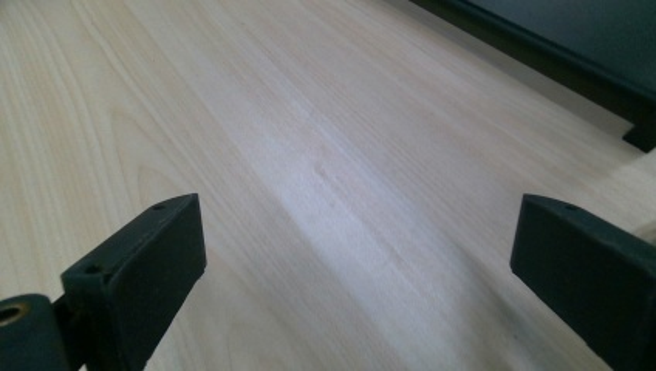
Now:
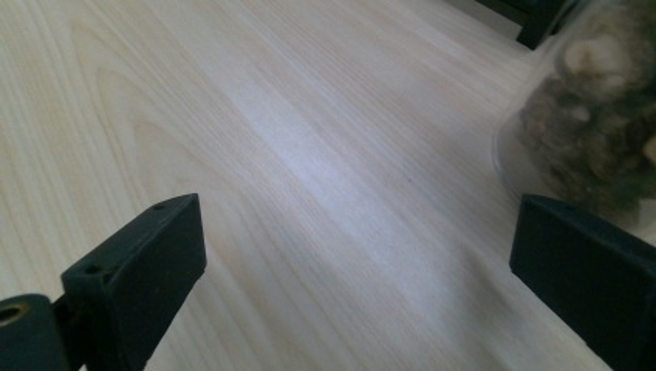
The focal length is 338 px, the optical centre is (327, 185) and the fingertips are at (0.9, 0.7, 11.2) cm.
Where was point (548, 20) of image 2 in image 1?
out of view
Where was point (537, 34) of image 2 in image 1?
[655, 137]
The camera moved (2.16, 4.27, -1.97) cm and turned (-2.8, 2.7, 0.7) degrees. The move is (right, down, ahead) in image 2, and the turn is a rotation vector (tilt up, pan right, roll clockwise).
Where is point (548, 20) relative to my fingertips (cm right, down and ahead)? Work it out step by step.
Same point in image 1: out of view, so can't triangulate
Depth by eye ~ 14.6 cm
Right of the camera ~ 9.7 cm
Down from the camera ~ -7.2 cm
From the fingertips = (right, down, depth) - fingertips = (9.7, -7.2, 14.6) - (0.9, 0.7, 11.2) = (8.8, -7.9, 3.4) cm
Would closing now pinch that exact spot? no
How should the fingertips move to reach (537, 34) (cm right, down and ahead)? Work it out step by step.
Same point in image 1: (655, 137)
Lens distortion: small
With the camera's turn undone = (655, 137) rotated by (2.8, -2.7, -0.7) degrees = (627, 119)
Parallax in x = 627 - 537 = 90 px
Pixels from centre = 627 - 327 = 300 px
Depth = (focal length * move right - pixels from centre * move ahead) / parallax = (338 * 2.16 - 300 * (-1.97)) / 90 = (730.08 - (-591)) / 90 = 1321.08 / 90 = 14.7 cm
Right of the camera ~ 9.3 cm
Down from the camera ~ -6.6 cm
From the fingertips = (right, down, depth) - fingertips = (9.3, -6.6, 14.7) - (0.9, 0.7, 11.2) = (8.4, -7.3, 3.5) cm
Would closing now pinch that exact spot? no
